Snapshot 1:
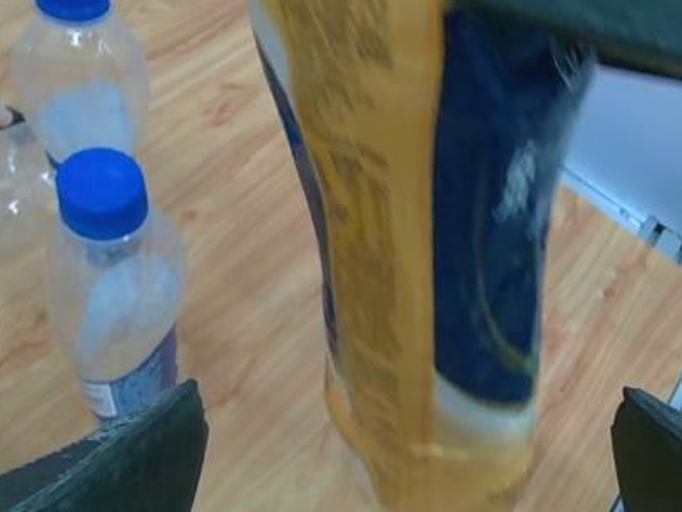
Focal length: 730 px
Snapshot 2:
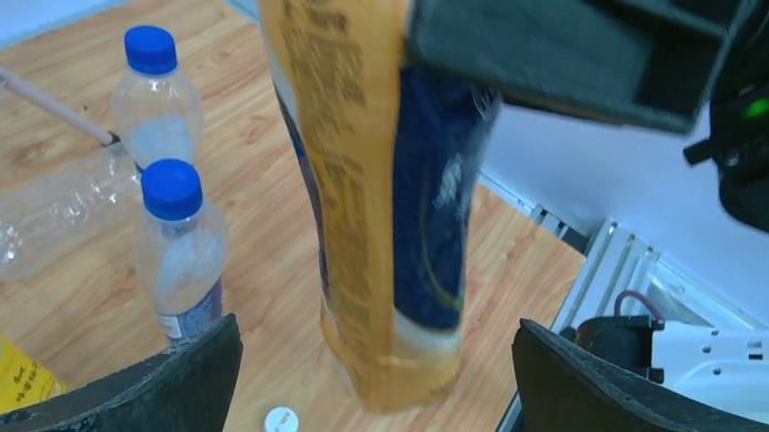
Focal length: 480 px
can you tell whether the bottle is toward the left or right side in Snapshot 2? Left.
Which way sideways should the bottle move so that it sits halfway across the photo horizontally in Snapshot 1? Right.
